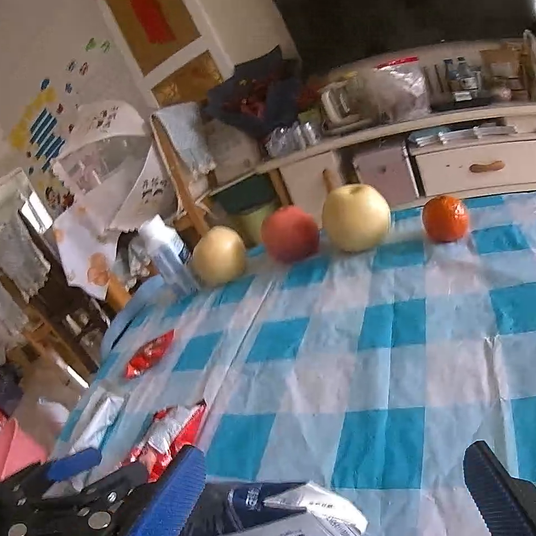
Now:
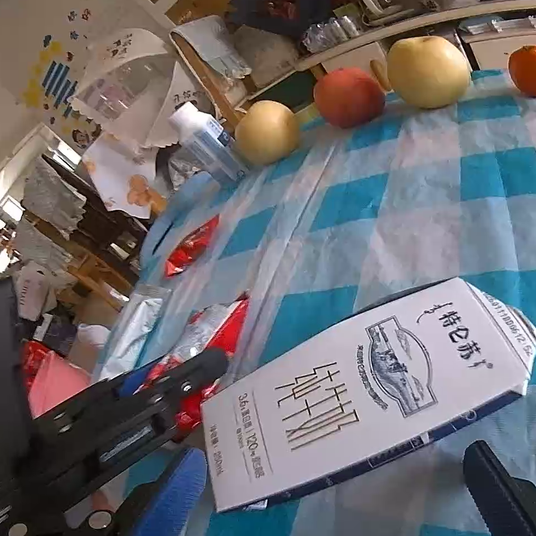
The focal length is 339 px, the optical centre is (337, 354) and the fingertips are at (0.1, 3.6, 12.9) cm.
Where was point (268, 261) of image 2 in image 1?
[212, 382]
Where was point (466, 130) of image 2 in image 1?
[376, 279]
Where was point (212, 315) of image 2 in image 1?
[178, 414]
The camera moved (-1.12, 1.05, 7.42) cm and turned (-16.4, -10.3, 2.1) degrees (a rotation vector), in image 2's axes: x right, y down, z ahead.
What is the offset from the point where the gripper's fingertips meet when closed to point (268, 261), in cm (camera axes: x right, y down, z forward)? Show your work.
Same point in image 1: (212, 382)
Lens distortion: too large to triangulate
Estimated depth ≈ 24.5 cm
Right of the camera ≈ -5.2 cm
Down from the camera ≈ -7.0 cm
Offset = (right, down, depth) - fingertips = (-5.2, -7.0, 24.5) - (0.1, 3.6, 12.9) = (-5.3, -10.6, 11.6) cm
Is that point where the fingertips would close? no
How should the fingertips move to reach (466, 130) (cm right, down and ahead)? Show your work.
Same point in image 1: (376, 279)
Lens distortion: too large to triangulate
Estimated depth ≈ 21.0 cm
Right of the camera ≈ 10.2 cm
Down from the camera ≈ -17.7 cm
Offset = (right, down, depth) - fingertips = (10.2, -17.7, 21.0) - (0.1, 3.6, 12.9) = (10.1, -21.3, 8.1) cm
Is that point where the fingertips would close? no
